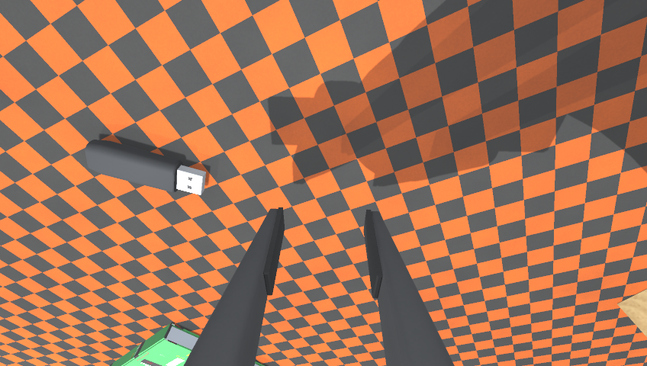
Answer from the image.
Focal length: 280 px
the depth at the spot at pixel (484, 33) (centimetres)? Maybe 10.3 centimetres.
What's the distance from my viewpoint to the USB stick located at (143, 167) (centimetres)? I'd estimate 12.9 centimetres.
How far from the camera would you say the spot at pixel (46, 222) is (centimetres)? Somewhere near 16.4 centimetres.
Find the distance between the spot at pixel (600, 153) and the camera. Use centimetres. I'd say 13.0 centimetres.
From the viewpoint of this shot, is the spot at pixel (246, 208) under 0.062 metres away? Nope
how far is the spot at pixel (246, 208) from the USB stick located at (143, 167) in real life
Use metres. Around 0.052 metres, point to point.
